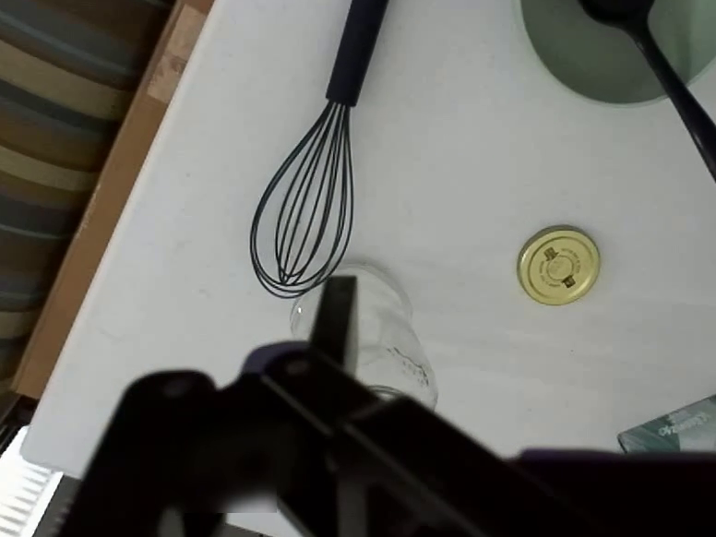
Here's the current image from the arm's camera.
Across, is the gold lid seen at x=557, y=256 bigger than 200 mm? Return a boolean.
false
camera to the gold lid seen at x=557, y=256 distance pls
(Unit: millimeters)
527 mm
